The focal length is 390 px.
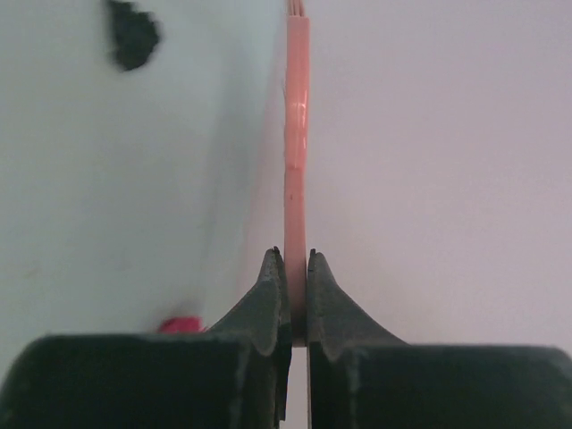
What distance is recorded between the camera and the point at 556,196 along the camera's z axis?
339 mm

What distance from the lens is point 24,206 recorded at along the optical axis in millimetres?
227

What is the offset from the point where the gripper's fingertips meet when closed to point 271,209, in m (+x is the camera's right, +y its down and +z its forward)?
(-0.022, -0.023, 0.307)

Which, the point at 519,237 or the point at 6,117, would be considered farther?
the point at 519,237

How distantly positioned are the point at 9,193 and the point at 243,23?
0.26m

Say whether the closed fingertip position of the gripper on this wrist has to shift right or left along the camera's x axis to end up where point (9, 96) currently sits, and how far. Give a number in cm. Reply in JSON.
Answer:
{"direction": "left", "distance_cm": 15.1}

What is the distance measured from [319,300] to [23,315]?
22.5 cm

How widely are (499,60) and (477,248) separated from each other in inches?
7.18

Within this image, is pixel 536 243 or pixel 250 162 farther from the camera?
pixel 250 162

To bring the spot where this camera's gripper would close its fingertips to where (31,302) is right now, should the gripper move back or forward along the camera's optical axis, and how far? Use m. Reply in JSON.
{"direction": "forward", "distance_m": 0.093}

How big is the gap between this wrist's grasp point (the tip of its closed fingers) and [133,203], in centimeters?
19.5

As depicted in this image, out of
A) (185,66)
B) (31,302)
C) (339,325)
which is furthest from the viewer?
(185,66)

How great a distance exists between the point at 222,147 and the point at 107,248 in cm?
15.0

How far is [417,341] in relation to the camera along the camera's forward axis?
1.281 ft

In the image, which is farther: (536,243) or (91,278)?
(536,243)

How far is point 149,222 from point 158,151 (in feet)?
0.19

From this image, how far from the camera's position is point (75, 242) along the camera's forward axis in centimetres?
26.2

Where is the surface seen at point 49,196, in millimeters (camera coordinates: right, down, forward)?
(-143, -11, 239)

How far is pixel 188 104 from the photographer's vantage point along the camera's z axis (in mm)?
330

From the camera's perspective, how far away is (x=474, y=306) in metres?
0.37

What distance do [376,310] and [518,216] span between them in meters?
0.17

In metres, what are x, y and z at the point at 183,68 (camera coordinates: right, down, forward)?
(-0.083, -0.119, 0.317)

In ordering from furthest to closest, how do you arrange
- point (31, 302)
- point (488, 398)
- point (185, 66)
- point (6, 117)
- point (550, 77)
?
point (550, 77), point (185, 66), point (31, 302), point (6, 117), point (488, 398)

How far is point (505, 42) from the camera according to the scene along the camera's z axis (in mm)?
355

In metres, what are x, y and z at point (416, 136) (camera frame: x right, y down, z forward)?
(0.134, -0.080, 0.390)

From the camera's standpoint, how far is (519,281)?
35.2 centimetres

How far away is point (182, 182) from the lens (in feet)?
1.13
